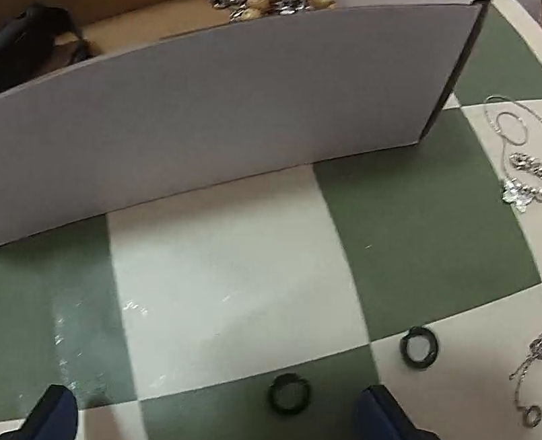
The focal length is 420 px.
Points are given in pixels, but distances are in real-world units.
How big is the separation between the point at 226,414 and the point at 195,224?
65 mm

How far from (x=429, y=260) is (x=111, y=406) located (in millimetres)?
118

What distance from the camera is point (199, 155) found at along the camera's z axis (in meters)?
0.128

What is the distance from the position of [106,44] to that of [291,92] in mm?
118

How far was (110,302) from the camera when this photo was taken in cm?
13.0

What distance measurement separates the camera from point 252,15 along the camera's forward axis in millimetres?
169

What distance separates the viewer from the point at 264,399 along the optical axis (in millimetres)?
118

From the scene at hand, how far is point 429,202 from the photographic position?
5.74 inches

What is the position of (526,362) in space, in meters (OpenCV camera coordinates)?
(0.095, 0.047, 0.123)

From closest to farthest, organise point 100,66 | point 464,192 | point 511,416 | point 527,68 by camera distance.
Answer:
point 100,66 < point 511,416 < point 464,192 < point 527,68

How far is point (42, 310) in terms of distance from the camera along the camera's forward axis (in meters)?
0.128

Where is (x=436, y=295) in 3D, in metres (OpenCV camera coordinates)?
(0.057, 0.024, 0.132)

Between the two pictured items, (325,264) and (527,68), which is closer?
(325,264)

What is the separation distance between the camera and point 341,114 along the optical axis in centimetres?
12.7

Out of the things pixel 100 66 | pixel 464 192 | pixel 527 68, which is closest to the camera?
pixel 100 66

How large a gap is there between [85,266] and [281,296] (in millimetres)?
70

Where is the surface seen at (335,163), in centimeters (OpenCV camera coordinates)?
(2.4, -2.1, 15.1)

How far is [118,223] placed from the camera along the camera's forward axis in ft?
0.463

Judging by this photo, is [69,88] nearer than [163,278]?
Yes

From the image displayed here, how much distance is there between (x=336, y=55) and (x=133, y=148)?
0.062 m

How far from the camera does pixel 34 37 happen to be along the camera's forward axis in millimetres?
154

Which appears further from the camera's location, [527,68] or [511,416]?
[527,68]

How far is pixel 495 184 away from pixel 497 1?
0.144 meters
